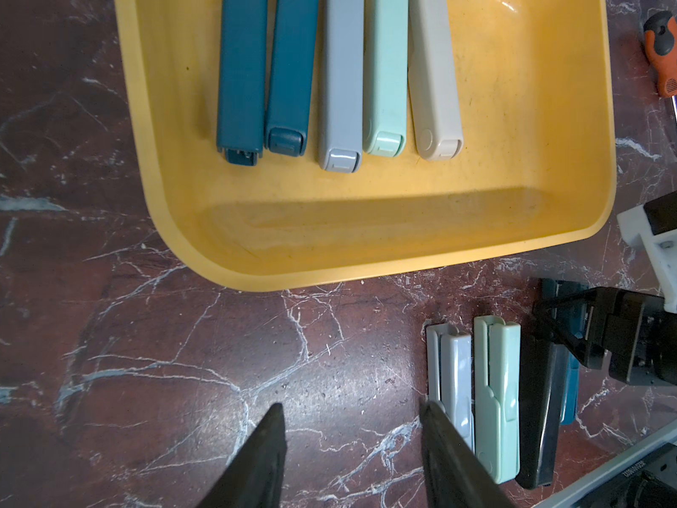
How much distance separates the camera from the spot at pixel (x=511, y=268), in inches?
11.6
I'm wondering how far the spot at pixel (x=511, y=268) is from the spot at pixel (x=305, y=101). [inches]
10.1
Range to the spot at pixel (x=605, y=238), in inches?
13.6
